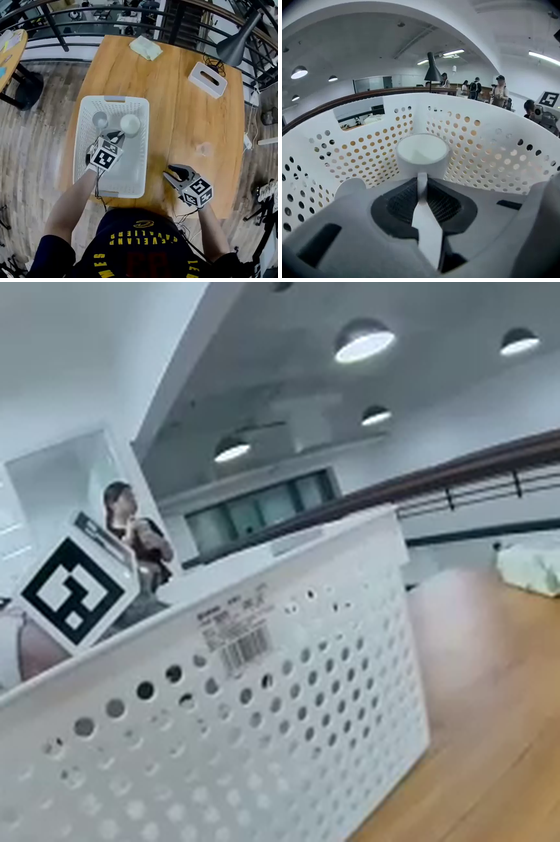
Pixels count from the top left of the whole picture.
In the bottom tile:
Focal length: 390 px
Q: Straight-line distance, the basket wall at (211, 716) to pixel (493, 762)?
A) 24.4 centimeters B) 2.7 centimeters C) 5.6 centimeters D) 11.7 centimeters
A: A
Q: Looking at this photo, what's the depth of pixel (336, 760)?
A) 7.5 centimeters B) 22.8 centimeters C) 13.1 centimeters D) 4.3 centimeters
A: B
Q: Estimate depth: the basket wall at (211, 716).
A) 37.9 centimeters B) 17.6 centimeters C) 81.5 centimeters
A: B
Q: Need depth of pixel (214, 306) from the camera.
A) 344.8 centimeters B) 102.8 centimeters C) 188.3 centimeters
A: C
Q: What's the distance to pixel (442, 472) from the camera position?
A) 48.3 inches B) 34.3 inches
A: A
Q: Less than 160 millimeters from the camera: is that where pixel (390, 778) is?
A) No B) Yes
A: A
